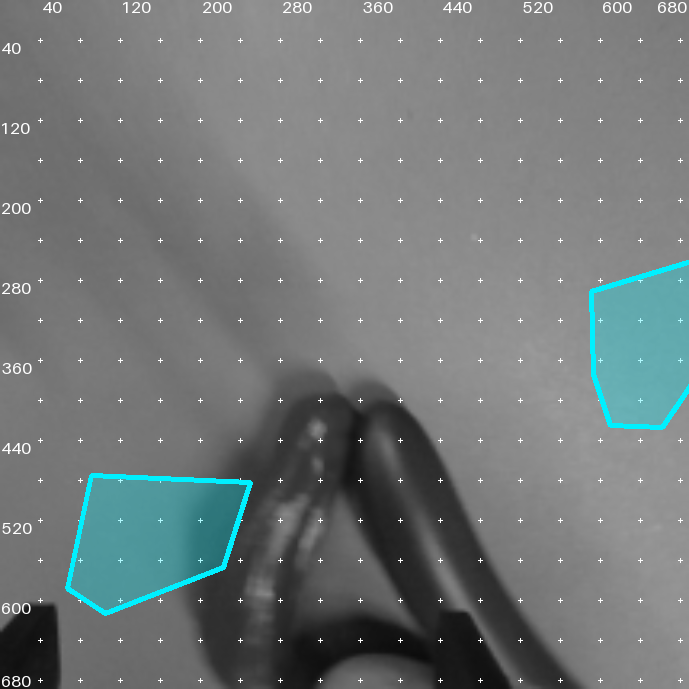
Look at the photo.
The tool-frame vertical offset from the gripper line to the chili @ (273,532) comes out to 0.6 cm up.
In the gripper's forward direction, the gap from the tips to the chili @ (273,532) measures 8.3 cm.
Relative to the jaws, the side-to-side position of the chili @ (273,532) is 0.5 cm right.
